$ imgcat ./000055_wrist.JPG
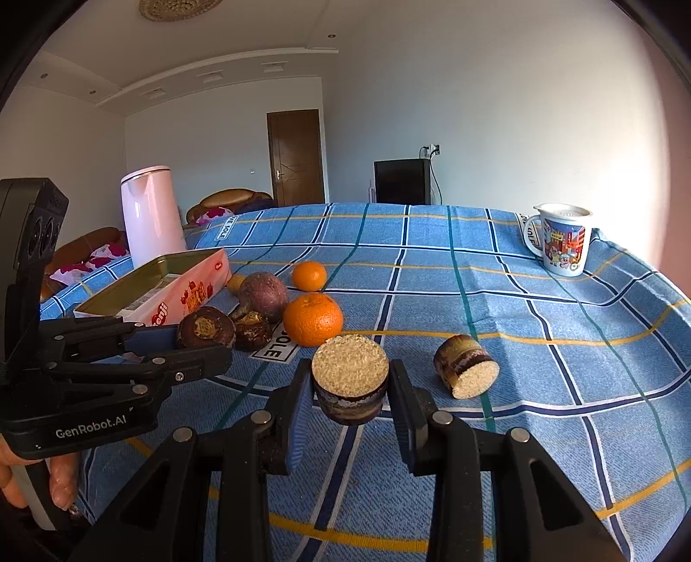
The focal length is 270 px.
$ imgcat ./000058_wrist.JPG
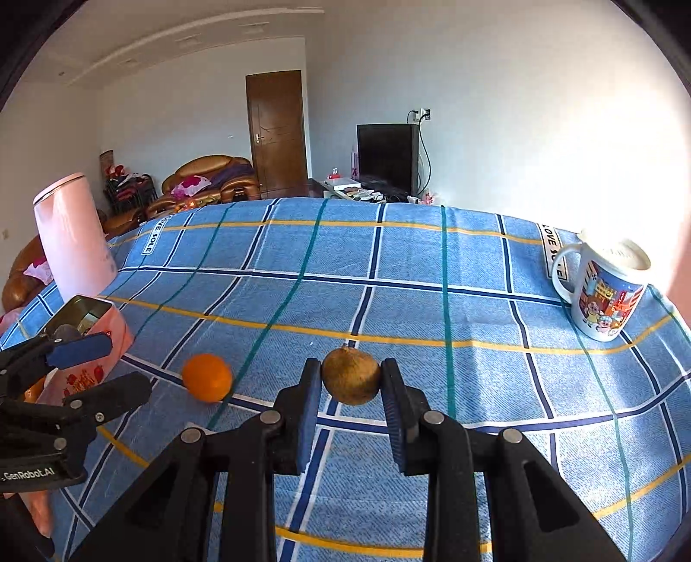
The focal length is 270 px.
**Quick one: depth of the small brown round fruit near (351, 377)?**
It's roughly 0.11m from the lens.

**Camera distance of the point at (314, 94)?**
About 2.98m from the camera.

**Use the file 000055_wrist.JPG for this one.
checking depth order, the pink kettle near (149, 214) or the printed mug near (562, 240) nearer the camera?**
The printed mug is closer.

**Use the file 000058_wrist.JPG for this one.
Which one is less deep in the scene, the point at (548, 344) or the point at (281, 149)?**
The point at (548, 344) is in front.

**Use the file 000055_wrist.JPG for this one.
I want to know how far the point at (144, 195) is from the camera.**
It's 0.38m away.

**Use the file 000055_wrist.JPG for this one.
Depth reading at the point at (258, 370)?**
Somewhere near 0.18m.

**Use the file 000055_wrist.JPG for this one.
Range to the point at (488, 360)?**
Maybe 0.13m.

